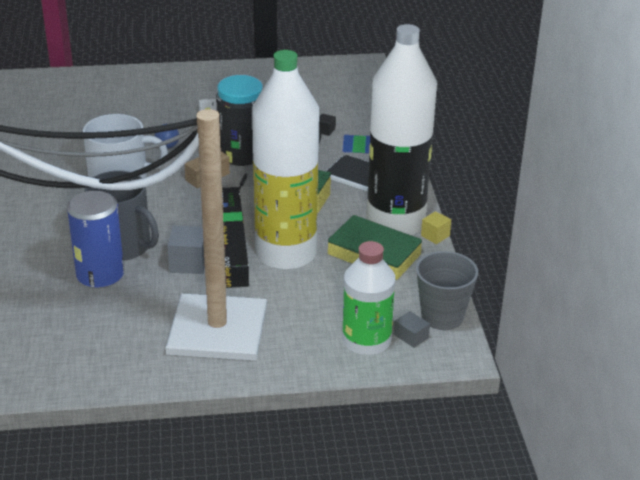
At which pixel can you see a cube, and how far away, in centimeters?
(327, 124), 195.2 centimeters

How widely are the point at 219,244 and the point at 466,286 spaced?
32.0 cm

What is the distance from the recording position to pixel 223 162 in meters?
1.85

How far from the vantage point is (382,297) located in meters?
1.48

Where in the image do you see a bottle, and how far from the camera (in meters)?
(401,136), 1.638 meters

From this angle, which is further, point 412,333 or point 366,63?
point 366,63

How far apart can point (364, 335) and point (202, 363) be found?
20.9cm

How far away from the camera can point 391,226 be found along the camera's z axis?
1.73 metres

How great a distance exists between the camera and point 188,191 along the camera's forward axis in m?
1.83

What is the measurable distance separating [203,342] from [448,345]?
317 millimetres

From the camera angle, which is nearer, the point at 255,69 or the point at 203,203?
the point at 203,203

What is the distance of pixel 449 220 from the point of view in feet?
5.65

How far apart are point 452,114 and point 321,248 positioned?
6.477ft

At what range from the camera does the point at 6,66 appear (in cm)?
381.1

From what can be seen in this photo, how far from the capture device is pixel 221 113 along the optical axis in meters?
1.84

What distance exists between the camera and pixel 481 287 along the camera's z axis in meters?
2.93

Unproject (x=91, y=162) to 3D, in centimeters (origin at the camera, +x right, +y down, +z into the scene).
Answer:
(-34.8, -11.8, 181.1)

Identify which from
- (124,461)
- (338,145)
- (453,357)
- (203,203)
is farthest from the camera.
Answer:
(124,461)

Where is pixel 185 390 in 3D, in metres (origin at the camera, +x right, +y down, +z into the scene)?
(-0.166, 0.186, 1.472)
